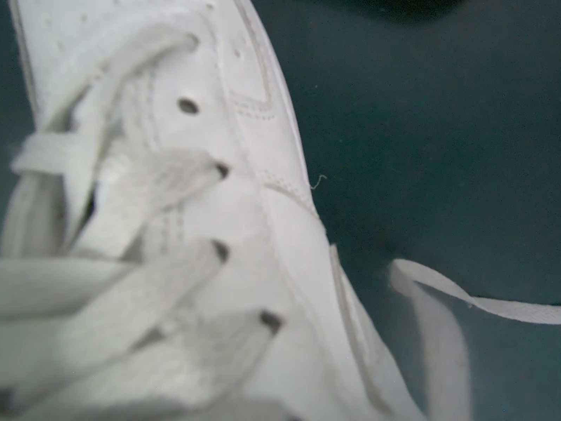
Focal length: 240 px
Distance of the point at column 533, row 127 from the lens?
Roughly 111 millimetres.
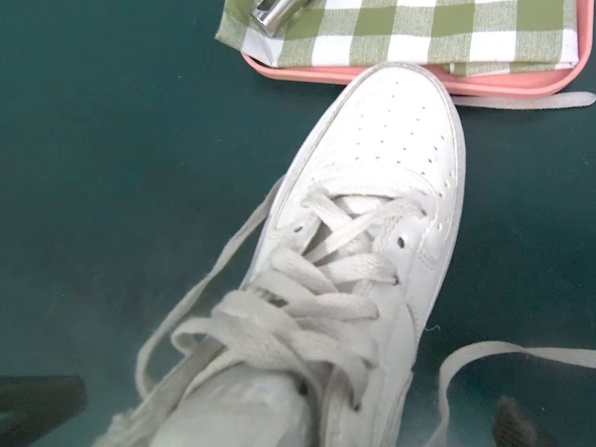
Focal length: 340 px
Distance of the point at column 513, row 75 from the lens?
Roughly 175 millimetres.
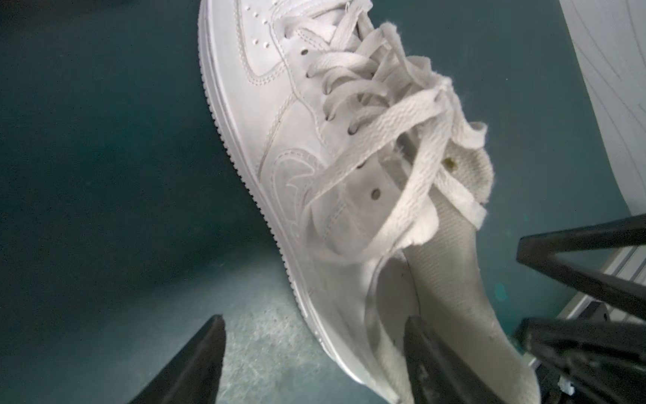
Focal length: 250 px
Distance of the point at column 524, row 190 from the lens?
Roughly 282 millimetres.
